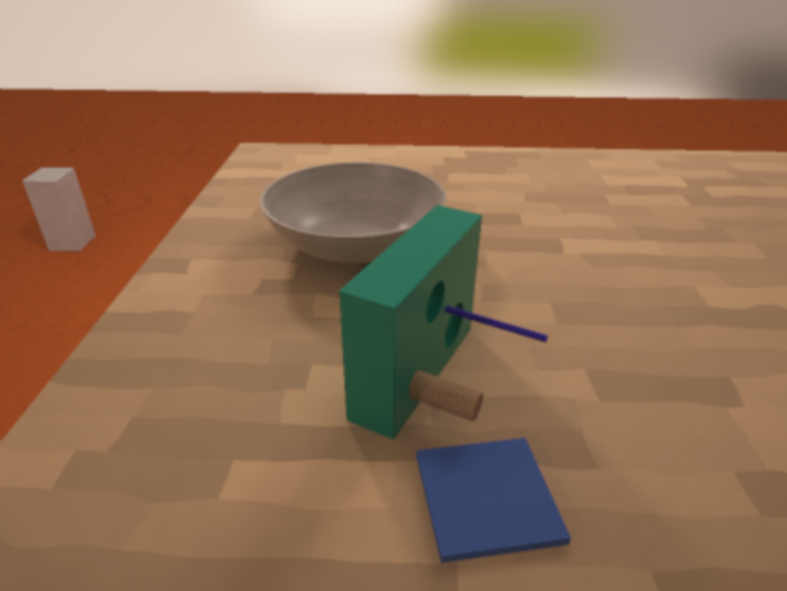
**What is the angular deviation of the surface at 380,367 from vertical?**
0 deg.

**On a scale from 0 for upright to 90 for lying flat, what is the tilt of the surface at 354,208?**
54 deg.

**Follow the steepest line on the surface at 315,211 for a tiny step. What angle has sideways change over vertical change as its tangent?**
50 deg.

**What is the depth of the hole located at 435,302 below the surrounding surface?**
7 millimetres.

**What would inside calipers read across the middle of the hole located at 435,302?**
28 millimetres.

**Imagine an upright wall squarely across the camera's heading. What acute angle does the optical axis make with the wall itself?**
56 deg.

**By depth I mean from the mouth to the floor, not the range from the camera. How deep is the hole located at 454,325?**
7 millimetres.

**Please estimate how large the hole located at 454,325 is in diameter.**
34 millimetres.

